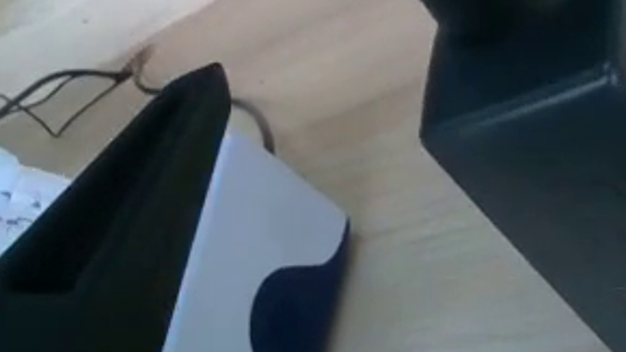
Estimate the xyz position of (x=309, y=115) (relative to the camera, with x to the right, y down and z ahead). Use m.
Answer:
(0.000, -0.031, 0.367)

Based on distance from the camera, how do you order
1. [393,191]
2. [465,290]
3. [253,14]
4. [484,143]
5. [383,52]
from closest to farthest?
[484,143]
[465,290]
[393,191]
[383,52]
[253,14]

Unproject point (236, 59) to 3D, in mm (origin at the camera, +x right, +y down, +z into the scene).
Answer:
(-50, -81, 496)

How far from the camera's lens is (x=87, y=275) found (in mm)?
85

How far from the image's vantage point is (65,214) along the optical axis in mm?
92

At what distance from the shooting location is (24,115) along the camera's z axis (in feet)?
2.51

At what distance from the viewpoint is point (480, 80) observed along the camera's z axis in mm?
97

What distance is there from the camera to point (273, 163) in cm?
24.9

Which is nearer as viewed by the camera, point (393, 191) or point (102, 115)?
point (393, 191)

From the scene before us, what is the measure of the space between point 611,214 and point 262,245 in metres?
0.15

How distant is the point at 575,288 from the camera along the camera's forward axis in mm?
118

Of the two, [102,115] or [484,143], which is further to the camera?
[102,115]

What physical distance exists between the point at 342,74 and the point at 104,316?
0.984 feet

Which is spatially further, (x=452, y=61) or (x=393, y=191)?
(x=393, y=191)

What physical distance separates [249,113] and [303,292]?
20.3 centimetres

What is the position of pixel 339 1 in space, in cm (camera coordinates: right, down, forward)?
(1.8, -11.0, 44.1)

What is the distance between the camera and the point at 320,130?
1.145 ft

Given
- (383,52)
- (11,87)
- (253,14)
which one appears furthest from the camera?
(11,87)

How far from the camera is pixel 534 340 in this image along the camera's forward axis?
188 mm

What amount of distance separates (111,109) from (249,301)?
1.345 ft

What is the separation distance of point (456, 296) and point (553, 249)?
110 millimetres

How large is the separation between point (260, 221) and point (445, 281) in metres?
0.06

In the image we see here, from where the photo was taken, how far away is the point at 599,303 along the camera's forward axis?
0.12m
